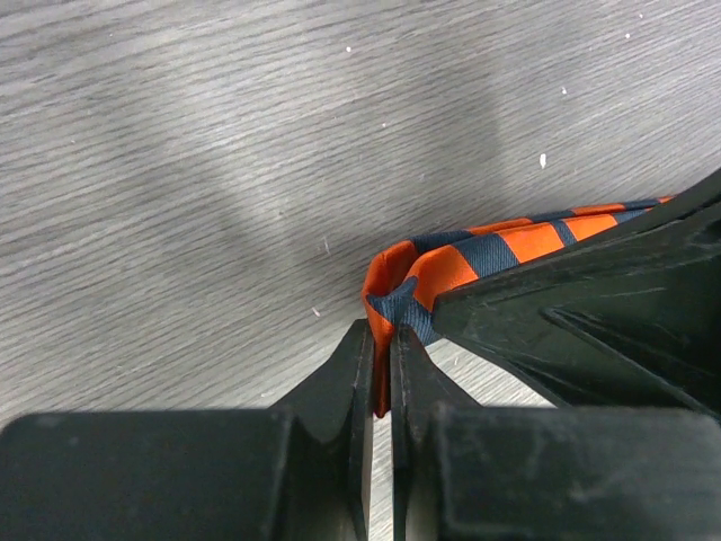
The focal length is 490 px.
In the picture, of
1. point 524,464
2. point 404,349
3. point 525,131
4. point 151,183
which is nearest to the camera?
point 524,464

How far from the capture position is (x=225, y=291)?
152mm

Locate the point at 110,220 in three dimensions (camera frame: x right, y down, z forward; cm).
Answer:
(-6.7, -1.3, 13.4)

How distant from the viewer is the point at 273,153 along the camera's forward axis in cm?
14.9

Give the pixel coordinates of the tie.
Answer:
(474, 251)

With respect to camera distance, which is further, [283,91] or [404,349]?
[283,91]

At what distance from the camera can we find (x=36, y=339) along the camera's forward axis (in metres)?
0.132

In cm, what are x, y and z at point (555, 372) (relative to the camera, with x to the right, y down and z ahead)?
(5.7, 3.0, 13.8)

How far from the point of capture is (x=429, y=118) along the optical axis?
17.1 cm

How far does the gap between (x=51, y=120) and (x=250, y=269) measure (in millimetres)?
64

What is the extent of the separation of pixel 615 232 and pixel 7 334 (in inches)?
6.32

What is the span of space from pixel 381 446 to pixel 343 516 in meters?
0.131

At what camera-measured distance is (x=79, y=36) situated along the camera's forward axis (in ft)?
0.398

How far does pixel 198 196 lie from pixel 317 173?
1.46 inches

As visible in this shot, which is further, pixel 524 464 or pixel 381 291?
pixel 381 291

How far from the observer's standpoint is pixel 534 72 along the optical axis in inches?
7.40

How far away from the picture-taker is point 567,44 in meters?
0.192

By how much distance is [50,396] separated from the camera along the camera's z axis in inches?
5.37
